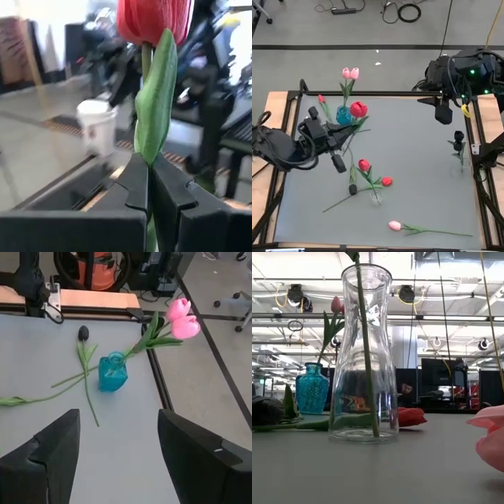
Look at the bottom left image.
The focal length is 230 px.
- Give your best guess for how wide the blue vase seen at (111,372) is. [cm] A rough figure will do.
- 7 centimetres
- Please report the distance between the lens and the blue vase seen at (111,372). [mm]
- 563 millimetres
